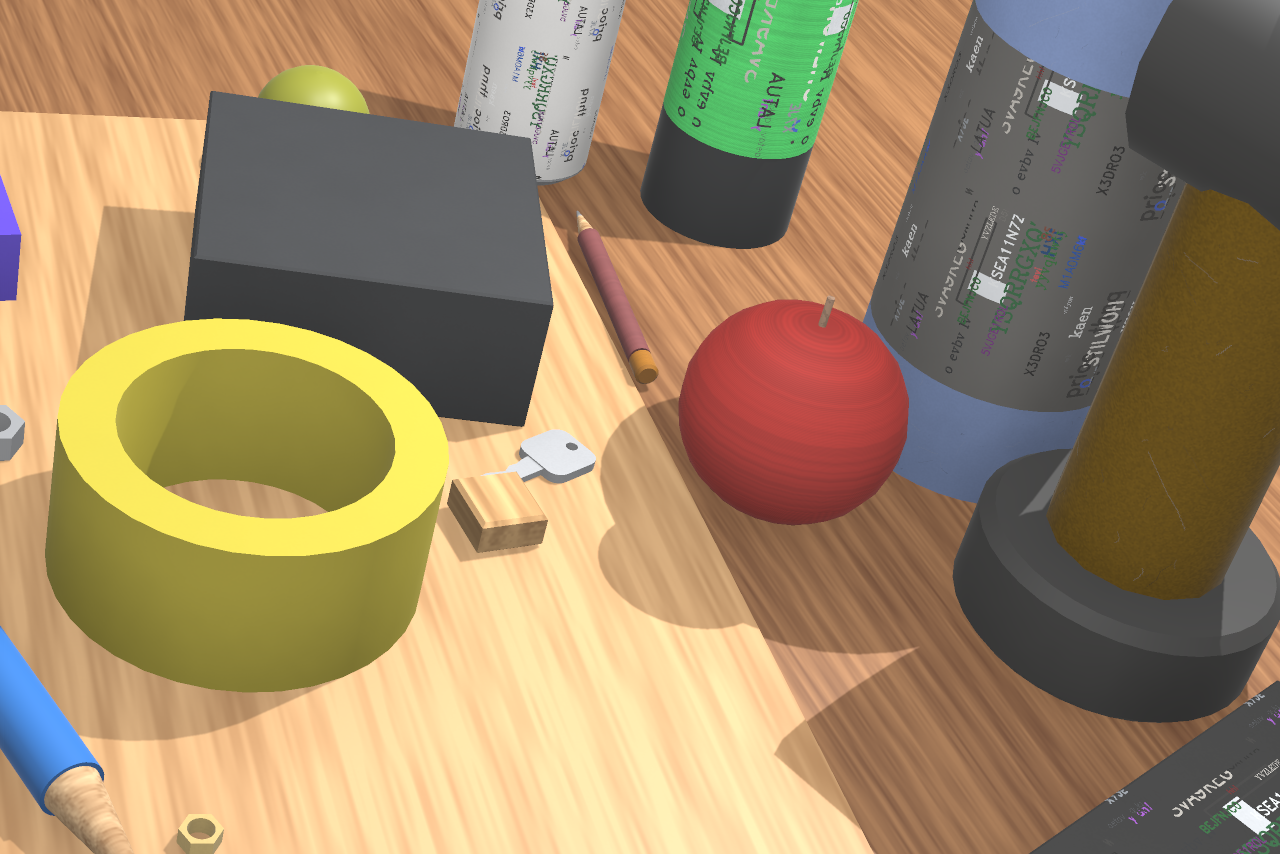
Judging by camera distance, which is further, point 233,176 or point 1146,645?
point 233,176

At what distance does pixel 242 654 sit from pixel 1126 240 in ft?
0.987

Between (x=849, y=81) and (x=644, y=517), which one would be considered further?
(x=849, y=81)

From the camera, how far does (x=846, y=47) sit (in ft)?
3.329

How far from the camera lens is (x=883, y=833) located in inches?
23.73

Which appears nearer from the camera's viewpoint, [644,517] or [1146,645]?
[1146,645]

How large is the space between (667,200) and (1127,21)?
24.1 cm

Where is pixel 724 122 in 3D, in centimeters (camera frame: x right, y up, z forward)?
(3.1, 11.2, 81.1)

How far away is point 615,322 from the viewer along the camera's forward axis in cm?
76.7

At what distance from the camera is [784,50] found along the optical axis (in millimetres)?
793

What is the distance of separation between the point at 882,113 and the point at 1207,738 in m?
0.431

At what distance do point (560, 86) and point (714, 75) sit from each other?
0.057m

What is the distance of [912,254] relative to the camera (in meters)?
0.717

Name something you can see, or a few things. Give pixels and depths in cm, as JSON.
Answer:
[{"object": "block", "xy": [497, 512], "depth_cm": 65.5}]

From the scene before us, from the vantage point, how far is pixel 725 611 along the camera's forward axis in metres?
0.661

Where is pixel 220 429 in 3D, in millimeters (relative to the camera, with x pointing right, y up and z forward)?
(-123, -1, 646)

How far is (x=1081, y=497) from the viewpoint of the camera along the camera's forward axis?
2.165ft

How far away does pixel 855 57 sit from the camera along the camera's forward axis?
3.307 ft
